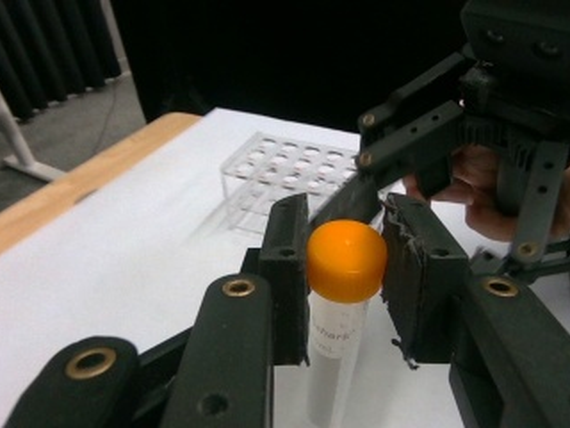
the orange cap located at (346, 259) observed depth: 8.9 cm
the plastic rack located at (289, 173) observed depth: 35.7 cm
the point at (73, 295) observed depth: 34.4 cm
the point at (282, 77) observed depth: 113.7 cm
